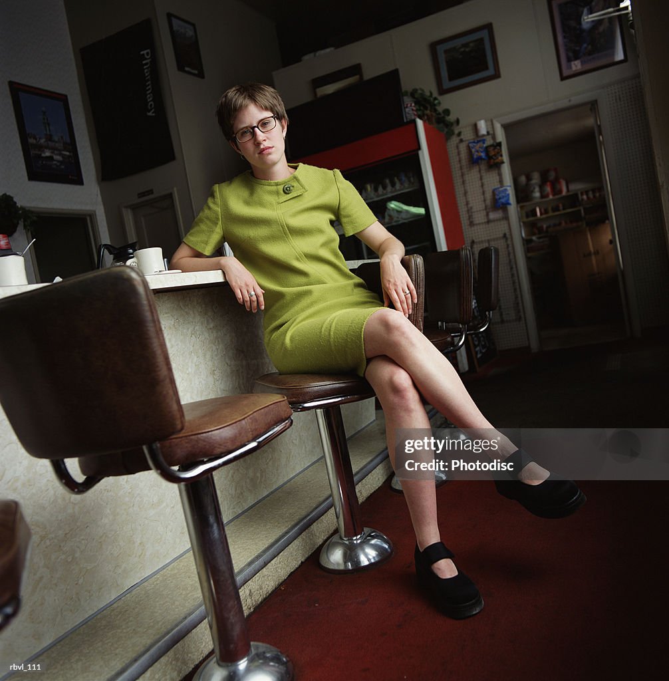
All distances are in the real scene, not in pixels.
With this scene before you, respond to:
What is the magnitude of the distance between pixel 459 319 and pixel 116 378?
5.53 ft

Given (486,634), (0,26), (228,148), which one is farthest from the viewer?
(228,148)

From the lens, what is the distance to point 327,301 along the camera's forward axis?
5.41 feet

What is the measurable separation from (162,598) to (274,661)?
1.25 ft

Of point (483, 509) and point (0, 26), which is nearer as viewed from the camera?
point (483, 509)

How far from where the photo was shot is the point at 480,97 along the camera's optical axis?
17.7 feet

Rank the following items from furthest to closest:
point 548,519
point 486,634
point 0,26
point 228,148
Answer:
point 228,148
point 0,26
point 548,519
point 486,634

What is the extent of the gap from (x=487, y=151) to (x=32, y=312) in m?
5.15

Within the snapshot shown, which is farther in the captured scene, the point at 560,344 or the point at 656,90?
the point at 560,344

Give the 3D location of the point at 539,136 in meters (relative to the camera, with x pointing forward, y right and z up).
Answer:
(7.88, 2.78, 2.77)

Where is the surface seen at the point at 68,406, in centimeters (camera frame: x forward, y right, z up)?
(92, -42, -10)

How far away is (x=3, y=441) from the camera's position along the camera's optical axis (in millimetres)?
1302

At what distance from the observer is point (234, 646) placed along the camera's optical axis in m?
1.20

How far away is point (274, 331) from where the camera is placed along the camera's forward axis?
1683mm

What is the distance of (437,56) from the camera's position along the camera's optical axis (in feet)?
18.0

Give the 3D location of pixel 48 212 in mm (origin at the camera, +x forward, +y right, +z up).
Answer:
(4832, -2375, 1065)

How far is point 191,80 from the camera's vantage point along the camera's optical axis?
5309 mm

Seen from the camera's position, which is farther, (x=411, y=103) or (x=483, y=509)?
(x=411, y=103)

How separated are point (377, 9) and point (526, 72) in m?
2.15

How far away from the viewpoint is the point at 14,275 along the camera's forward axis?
1375mm

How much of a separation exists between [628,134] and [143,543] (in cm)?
513

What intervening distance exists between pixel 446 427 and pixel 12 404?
6.68ft

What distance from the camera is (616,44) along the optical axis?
4.91 metres
